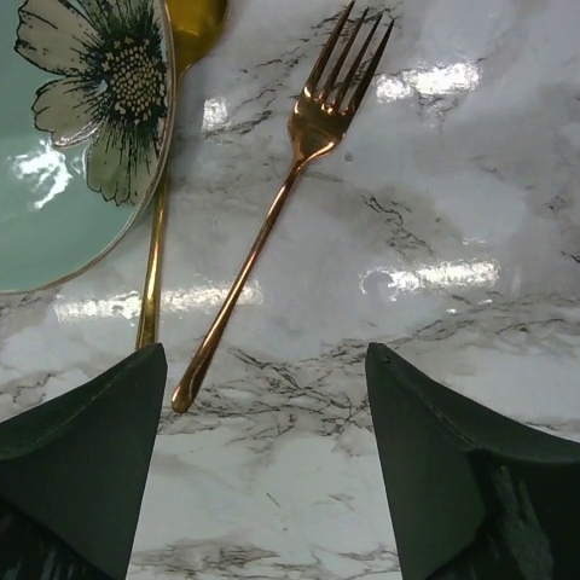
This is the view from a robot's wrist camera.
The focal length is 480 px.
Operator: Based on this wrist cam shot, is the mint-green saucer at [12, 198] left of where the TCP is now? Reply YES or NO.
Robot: YES
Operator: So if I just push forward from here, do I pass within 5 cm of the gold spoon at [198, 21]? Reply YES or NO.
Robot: NO
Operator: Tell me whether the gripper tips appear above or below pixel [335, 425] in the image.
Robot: above
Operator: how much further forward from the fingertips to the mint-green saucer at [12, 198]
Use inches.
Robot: 3.7 in
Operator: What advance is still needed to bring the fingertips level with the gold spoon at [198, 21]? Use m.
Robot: 0.113 m
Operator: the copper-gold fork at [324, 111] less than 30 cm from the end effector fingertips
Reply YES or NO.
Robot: YES
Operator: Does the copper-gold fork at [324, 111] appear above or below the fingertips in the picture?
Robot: above
